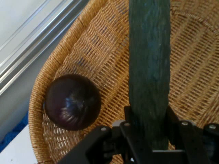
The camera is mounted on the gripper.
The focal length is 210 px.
Side to side, the width of the dark purple round onion located at 72,102 is about eight centimetres.
Of the dark purple round onion located at 72,102 and the cucumber located at 149,68, the more distant from the viewpoint is the dark purple round onion.
